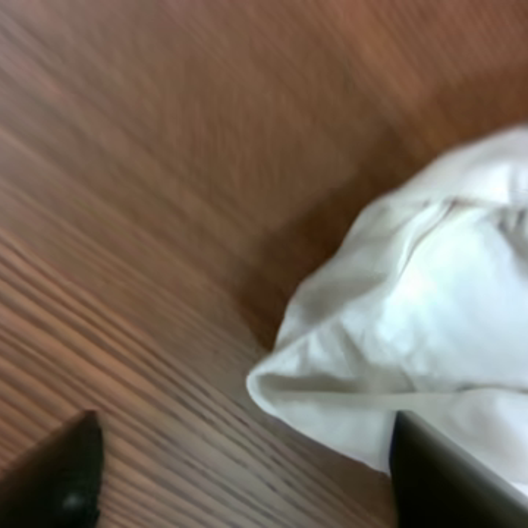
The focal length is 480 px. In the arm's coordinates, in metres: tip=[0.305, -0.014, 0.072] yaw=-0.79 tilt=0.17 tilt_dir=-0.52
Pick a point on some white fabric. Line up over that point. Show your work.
White fabric: pixel (505, 313)
Spot straight below the gripper: (209, 262)
Offset right in the image ≈ 0.108 m
Offset up in the image ≈ -0.018 m
Image right, in the arm's axes = (cos(yaw), sin(yaw)) = (cos(-0.79), sin(-0.79)) = (0.704, -0.710)
Image up, in the arm's axes = (-sin(yaw), cos(yaw)) = (0.710, 0.704)
Move = offset right × image right + offset up × image up = 0.108 × (0.704, -0.710) + (-0.018) × (0.710, 0.704) = (0.063, -0.089) m
Target = tip + move = (0.305, -0.014) + (0.063, -0.089) = (0.368, -0.103) m
Distance to move = √(0.063² + (-0.089)²) = 0.109 m
Already lined up (within 0.02 m)? 0.109 ≥ 0.02, so no
